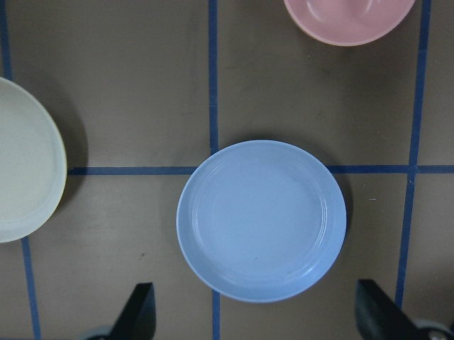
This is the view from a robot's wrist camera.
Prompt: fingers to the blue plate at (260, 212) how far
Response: It's 250 millimetres.

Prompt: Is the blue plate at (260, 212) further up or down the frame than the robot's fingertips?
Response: The blue plate at (260, 212) is further up in the frame.

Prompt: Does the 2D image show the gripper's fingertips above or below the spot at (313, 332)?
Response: The gripper's fingertips appear above the spot at (313, 332) in the 2D image.

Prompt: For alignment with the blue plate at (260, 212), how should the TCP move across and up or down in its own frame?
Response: Go 27 millimetres to the right and 23 millimetres down.

